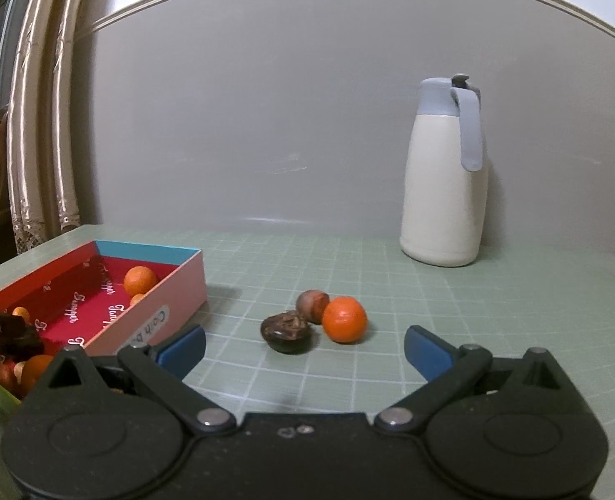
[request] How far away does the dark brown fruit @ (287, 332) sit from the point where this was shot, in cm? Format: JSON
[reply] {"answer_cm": 23.8}
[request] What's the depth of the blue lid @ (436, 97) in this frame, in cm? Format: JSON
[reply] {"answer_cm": 35.4}
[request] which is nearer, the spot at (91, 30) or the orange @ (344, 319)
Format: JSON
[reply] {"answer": "orange @ (344, 319)"}
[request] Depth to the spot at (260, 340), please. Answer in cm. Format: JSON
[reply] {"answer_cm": 26.1}
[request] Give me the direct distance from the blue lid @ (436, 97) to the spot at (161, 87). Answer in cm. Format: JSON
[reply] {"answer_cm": 53.3}
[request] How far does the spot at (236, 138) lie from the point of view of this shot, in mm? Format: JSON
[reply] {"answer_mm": 544}
